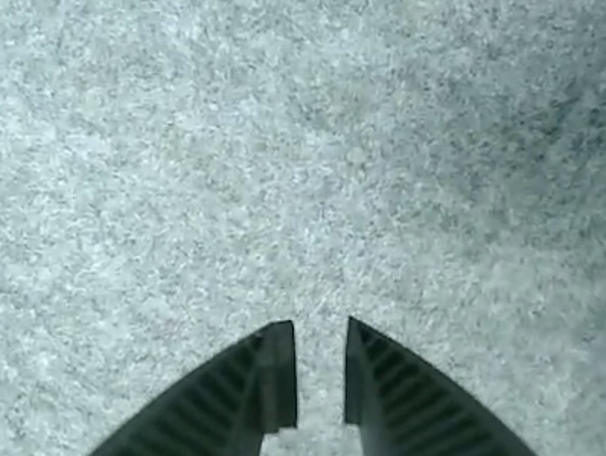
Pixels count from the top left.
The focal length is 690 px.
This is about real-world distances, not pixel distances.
Between the point at (x=271, y=125) and the point at (x=72, y=348), the distance is 0.10 m.
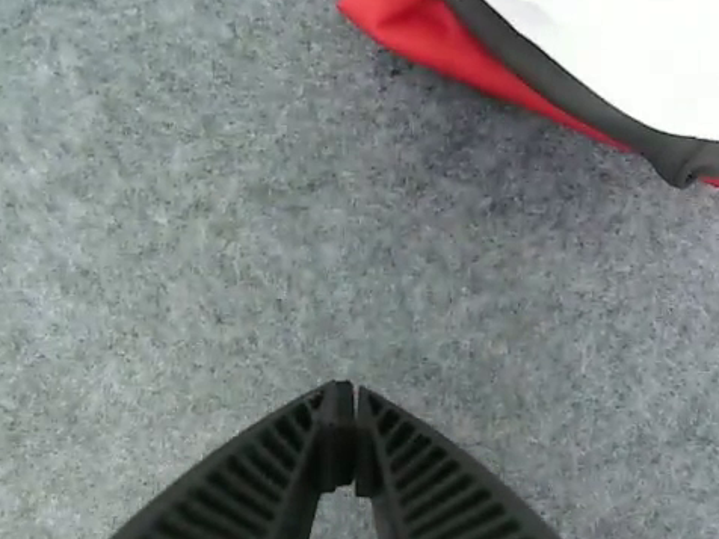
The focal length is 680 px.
Between the folded white shirt seen at (x=626, y=6) and the folded red shirt seen at (x=422, y=21), the distance is 0.07 m.
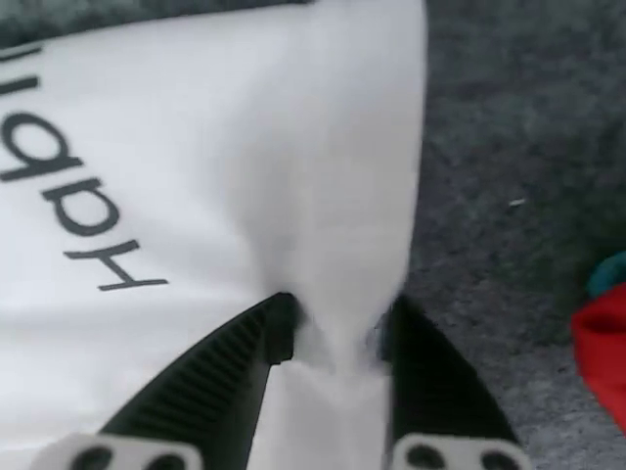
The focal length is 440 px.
Between the point at (x=226, y=349) and the point at (x=225, y=298), the distance is 0.03 m.
